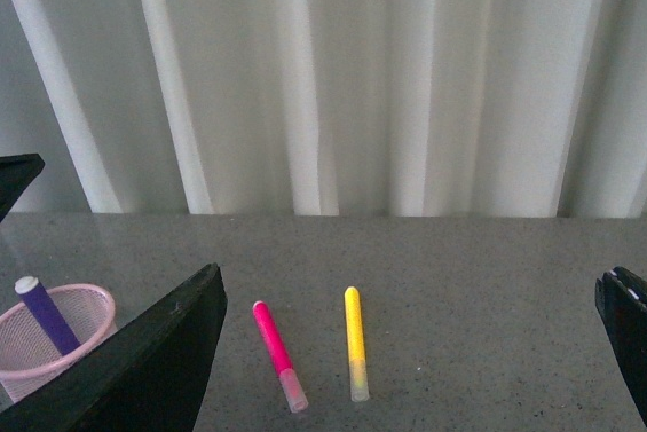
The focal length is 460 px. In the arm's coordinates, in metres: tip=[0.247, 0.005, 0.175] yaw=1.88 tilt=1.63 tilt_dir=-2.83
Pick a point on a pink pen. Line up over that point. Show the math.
Pink pen: at (278, 354)
Where the gripper would land: below the image
Error right in the image ≈ -0.098 m
Error up in the image ≈ 0.222 m
Image right, in the arm's axes = (cos(yaw), sin(yaw)) = (cos(1.88), sin(1.88)) = (-0.304, 0.953)
Image up, in the arm's axes = (-sin(yaw), cos(yaw)) = (-0.953, -0.304)
Move = error right × image right + error up × image up = -0.098 × (-0.304, 0.953) + 0.222 × (-0.953, -0.304) = (-0.182, -0.161) m
New position = tip + move = (0.247, 0.005) + (-0.182, -0.161) = (0.065, -0.156) m
Length of the move = √((-0.182)² + (-0.161)²) = 0.243 m
Lined up before the move (within 0.02 m)? 0.243 ≥ 0.02, so no
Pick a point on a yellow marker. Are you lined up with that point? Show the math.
Yellow marker: at (355, 332)
Where the gripper would land: below the image
Error right in the image ≈ -0.027 m
Error up in the image ≈ 0.245 m
Image right, in the arm's axes = (cos(yaw), sin(yaw)) = (cos(1.88), sin(1.88)) = (-0.304, 0.953)
Image up, in the arm's axes = (-sin(yaw), cos(yaw)) = (-0.953, -0.304)
Move = error right × image right + error up × image up = -0.027 × (-0.304, 0.953) + 0.245 × (-0.953, -0.304) = (-0.225, -0.100) m
New position = tip + move = (0.247, 0.005) + (-0.225, -0.100) = (0.022, -0.095) m
Length of the move = √((-0.225)² + (-0.100)²) = 0.246 m
Lined up (within 0.02 m)? 0.246 ≥ 0.02, so no
